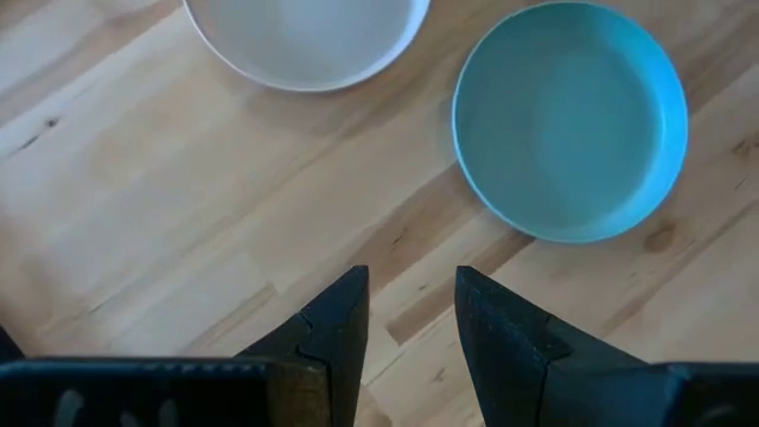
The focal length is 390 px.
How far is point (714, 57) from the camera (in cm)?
32.3
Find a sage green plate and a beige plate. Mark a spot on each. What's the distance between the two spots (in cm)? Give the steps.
Sage green plate: at (569, 119), depth ≈ 31.2 cm
Beige plate: at (306, 34), depth ≈ 29.8 cm
Offset across the image ≈ 22.1 cm
Depth offset = 31.2 - 29.8 = 1.4 cm
Total distance = √(offset across the image² + depth offset²) = √(22.1² + 1.4²) = 22.1 cm
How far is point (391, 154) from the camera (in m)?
0.302
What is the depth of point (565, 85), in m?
0.312
